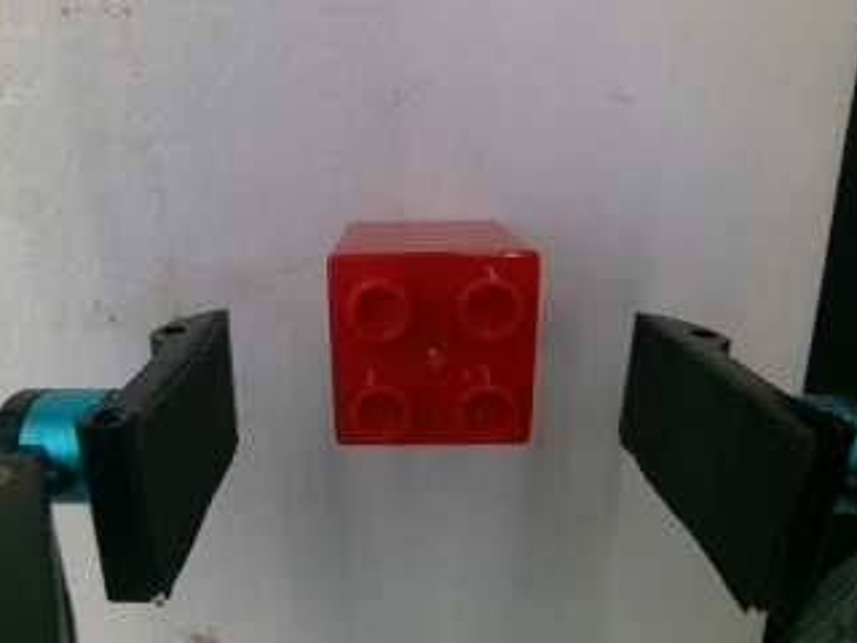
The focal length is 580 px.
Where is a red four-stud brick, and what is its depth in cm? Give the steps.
Pixel: (435, 333)
Endpoints: (330, 333), (536, 333)
Size in pixels = 536 - 330 = 206 px
Physical size ≈ 3.1 cm
Distance = focal length * physical size / size in pixels = 580 * 3.1 / 206 = 8.7 cm
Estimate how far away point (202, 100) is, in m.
0.119
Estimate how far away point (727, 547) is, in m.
0.076
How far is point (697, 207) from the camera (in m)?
0.120
